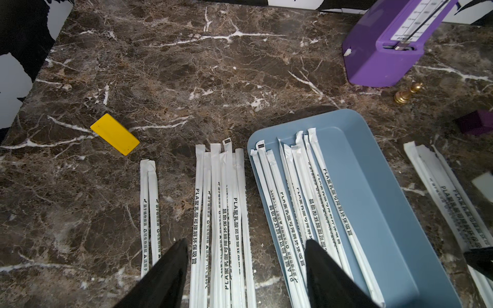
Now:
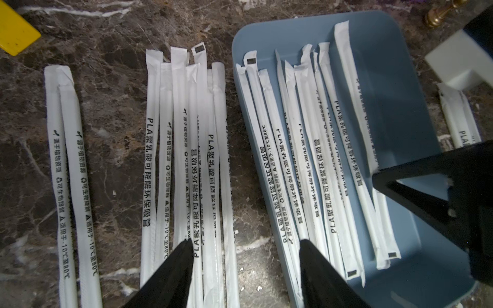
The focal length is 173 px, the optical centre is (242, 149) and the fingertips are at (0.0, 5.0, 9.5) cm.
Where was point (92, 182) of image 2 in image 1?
[162, 232]
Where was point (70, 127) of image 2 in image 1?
[152, 196]
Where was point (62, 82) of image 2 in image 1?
[149, 169]
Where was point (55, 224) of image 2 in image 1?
[140, 260]
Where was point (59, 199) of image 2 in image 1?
[144, 243]
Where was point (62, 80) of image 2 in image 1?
[150, 168]
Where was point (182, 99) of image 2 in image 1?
[217, 176]
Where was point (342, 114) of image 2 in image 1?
[330, 178]
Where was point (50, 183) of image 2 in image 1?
[139, 232]
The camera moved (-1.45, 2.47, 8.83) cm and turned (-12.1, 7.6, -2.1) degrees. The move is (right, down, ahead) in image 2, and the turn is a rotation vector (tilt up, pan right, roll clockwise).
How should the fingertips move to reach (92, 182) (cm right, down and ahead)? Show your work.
Match in image 1: (162, 232)
Lens distortion: small
With the camera's turn undone = (162, 232) rotated by (12.1, -7.6, 2.1) degrees = (137, 192)
Shift in x = 137 - 92 = 45 px
Pixels from centre = 137 - 242 = -105 px
Depth = (focal length × move right - pixels from centre × move ahead) / shift = (173 × (-1.45) - (-105) × 8.83) / 45 = (-250.85 - (-927.15)) / 45 = 676.3 / 45 = 15.0 cm
Right of the camera ≈ -13.0 cm
Down from the camera ≈ 2.7 cm
From the fingertips = (right, down, depth) - fingertips = (-13.0, 2.7, 15.0) - (0.0, 5.0, 9.5) = (-13.0, -2.3, 5.5) cm
Would the fingertips close on that exact spot? no
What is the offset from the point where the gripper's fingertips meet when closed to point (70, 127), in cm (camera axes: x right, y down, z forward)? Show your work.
Match in image 1: (152, 196)
Lens distortion: small
With the camera's turn undone = (152, 196) rotated by (12.1, -7.6, 2.1) degrees = (123, 157)
Shift in x = 123 - 70 = 53 px
Pixels from centre = 123 - 242 = -119 px
Depth = (focal length × move right - pixels from centre × move ahead) / shift = (173 × (-1.45) - (-119) × 8.83) / 53 = (-250.85 - (-1050.77)) / 53 = 799.92 / 53 = 15.1 cm
Right of the camera = (x - centre x) × depth / focal length = (70 - 242) × 15.1 / 173 = -15.0 cm
Down from the camera = (y - centre y) × depth / focal length = (127 - 149) × 15.1 / 173 = -1.9 cm
From the fingertips = (right, down, depth) - fingertips = (-15.0, -1.9, 15.1) - (0.0, 5.0, 9.5) = (-15.0, -6.9, 5.6) cm
Would the fingertips close on that exact spot? no
